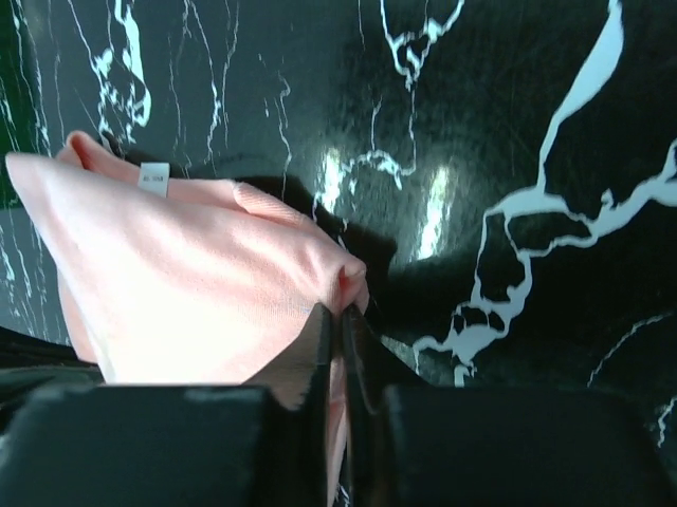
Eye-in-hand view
The range from the camera to the small white tag at (154, 180) is 201 mm.
From where the picture was taken, pixel (535, 186) is about 105 mm away.
The distance separating the small white tag at (154, 180) and pixel (215, 232) is roughly 60 mm.
Seen from the camera, pixel (434, 360) lies at a depth of 138 mm.
Of pixel (235, 378) and pixel (458, 208), the one farther from the camera is pixel (235, 378).
Pixel (215, 232) lies at roughly 166 mm from the camera.
The direct distance between pixel (322, 480) and pixel (434, 360) works out to 78 mm.
Looking through the camera, pixel (261, 243) is about 155 mm away.
